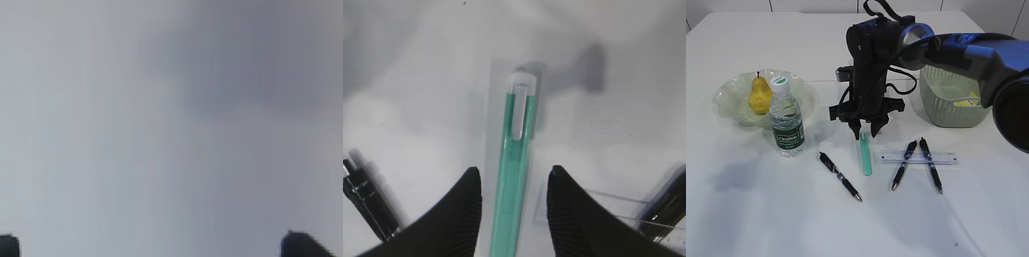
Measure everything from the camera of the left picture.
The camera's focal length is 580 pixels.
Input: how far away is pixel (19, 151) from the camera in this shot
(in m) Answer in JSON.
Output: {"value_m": 0.280}
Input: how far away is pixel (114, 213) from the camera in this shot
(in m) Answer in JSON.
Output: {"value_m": 0.288}
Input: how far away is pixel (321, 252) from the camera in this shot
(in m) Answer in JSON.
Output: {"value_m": 0.110}
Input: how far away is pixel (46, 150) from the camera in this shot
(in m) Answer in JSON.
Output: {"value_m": 0.282}
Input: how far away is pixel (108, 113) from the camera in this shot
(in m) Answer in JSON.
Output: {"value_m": 0.288}
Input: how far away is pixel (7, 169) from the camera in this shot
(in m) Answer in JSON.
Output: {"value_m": 0.279}
